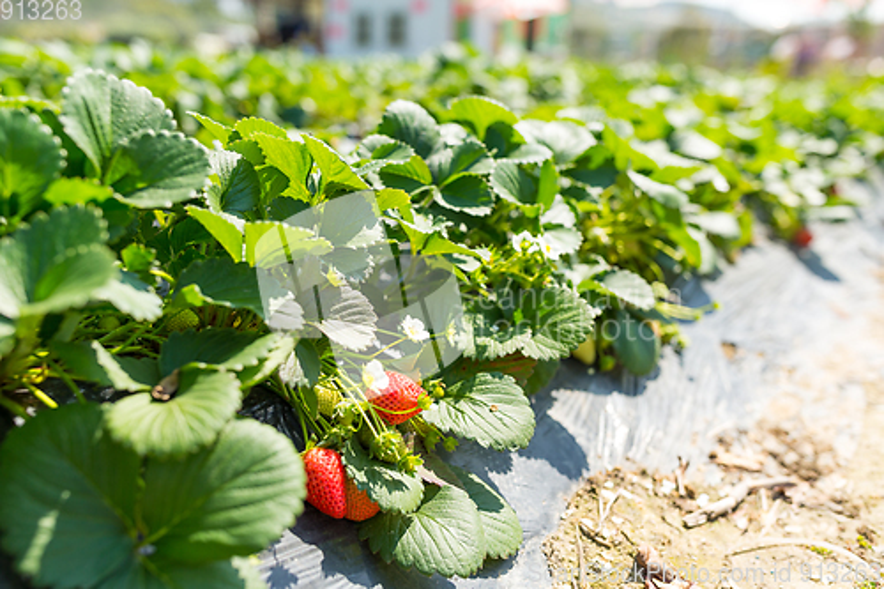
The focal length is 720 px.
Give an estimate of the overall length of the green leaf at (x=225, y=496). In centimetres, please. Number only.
7.2

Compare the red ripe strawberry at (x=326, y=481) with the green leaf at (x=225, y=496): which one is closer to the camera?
green leaf

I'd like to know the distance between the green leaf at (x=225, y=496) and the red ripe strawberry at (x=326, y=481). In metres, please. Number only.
0.095

